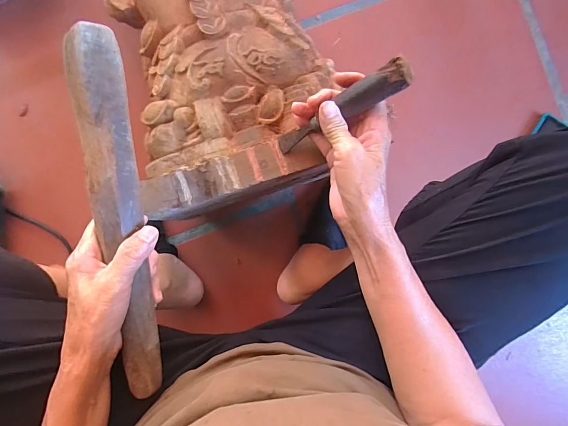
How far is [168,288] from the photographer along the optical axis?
0.506 m

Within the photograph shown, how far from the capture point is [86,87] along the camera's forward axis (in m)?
0.272

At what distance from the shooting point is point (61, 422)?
27.5 centimetres

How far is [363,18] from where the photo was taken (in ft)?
1.984

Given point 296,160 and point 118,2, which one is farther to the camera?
point 118,2

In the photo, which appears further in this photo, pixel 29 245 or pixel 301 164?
pixel 29 245

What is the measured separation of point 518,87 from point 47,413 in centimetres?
80.9

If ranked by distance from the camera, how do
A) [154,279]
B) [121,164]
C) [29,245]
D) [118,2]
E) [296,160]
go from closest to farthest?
[121,164], [154,279], [296,160], [118,2], [29,245]

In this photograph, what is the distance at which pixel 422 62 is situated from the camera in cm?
60.4

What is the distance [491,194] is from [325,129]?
0.155 m

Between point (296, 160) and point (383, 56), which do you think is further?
point (383, 56)

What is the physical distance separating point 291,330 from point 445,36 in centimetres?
56.6

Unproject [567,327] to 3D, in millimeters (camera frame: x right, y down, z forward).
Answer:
(500, 201, 605)

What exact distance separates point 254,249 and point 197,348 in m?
0.234

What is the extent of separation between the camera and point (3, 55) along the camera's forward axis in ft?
1.928

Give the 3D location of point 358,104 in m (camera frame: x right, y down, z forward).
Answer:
(0.068, -0.098, 0.308)

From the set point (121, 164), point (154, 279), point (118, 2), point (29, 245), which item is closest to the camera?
point (121, 164)

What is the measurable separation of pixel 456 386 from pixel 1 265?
0.435m

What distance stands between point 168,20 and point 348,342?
0.431 m

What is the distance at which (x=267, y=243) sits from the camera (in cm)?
59.8

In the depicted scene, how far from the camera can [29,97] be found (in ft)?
1.924

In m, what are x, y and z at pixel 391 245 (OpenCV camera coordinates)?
(0.095, 0.028, 0.301)

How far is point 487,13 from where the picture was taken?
2.001 ft
